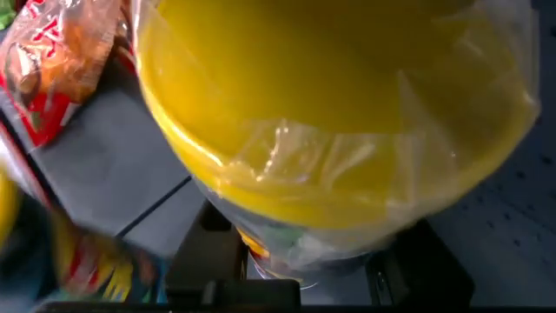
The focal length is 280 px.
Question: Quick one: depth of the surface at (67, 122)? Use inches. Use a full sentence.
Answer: The estimated depth of the surface at (67, 122) from the camera is 14.2 in.

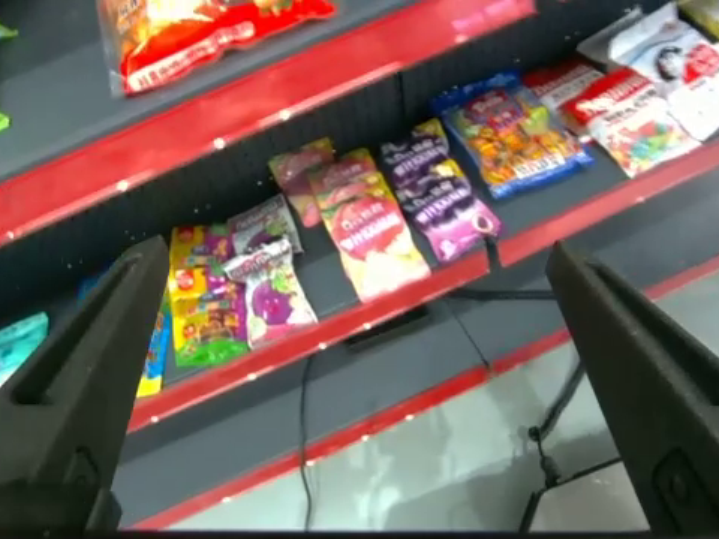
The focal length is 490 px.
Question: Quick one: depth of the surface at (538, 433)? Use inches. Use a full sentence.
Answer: The estimated depth of the surface at (538, 433) from the camera is 41.9 in.

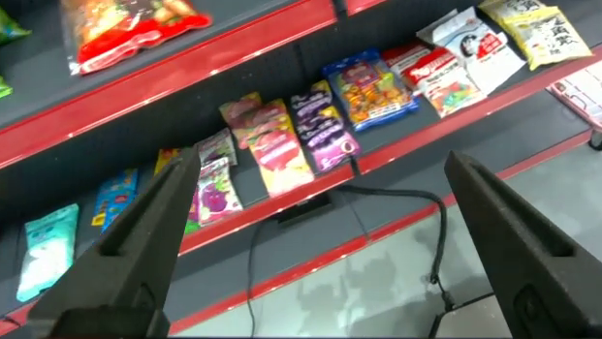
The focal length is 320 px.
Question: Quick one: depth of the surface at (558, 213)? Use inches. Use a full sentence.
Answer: The estimated depth of the surface at (558, 213) from the camera is 43.0 in.

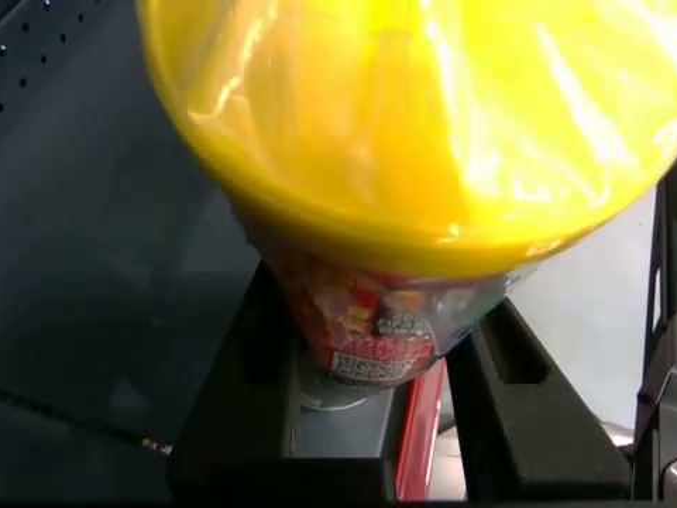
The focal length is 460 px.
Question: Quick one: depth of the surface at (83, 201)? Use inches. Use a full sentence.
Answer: The estimated depth of the surface at (83, 201) from the camera is 11.3 in.

